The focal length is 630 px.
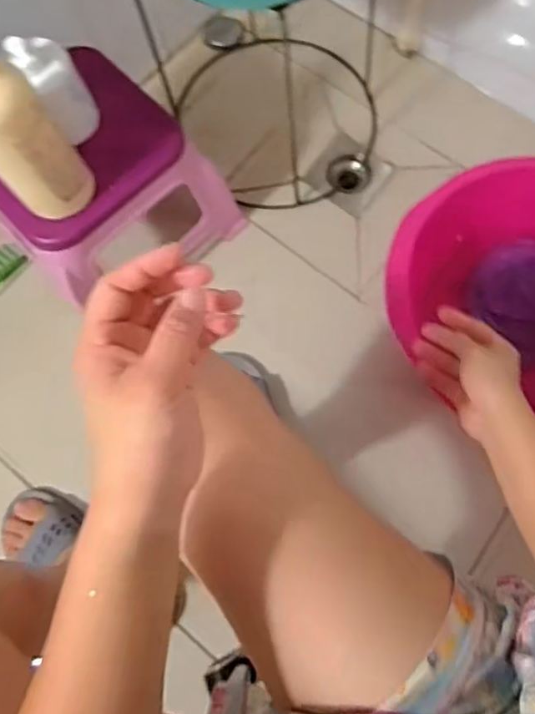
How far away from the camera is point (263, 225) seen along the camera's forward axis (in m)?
1.044

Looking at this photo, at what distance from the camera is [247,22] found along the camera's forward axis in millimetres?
1111

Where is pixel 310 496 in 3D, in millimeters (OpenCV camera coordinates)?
(35, 88, 465)

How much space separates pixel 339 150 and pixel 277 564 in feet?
2.724

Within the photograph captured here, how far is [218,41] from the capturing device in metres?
1.155

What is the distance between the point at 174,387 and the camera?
1.079 feet

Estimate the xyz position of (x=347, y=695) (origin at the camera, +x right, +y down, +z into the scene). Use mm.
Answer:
(59, 215, 468)

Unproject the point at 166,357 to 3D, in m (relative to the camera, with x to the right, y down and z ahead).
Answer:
(-0.048, -0.006, 0.328)

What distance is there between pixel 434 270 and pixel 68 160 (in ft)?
1.634

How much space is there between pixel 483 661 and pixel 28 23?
0.957m

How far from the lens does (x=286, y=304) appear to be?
103.2 cm

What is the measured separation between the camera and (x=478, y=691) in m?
0.444

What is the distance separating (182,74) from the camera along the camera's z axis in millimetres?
1129

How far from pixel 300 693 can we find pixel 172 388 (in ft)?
0.829

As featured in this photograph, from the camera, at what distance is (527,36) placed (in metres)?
0.914

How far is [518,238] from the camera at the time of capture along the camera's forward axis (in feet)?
3.056
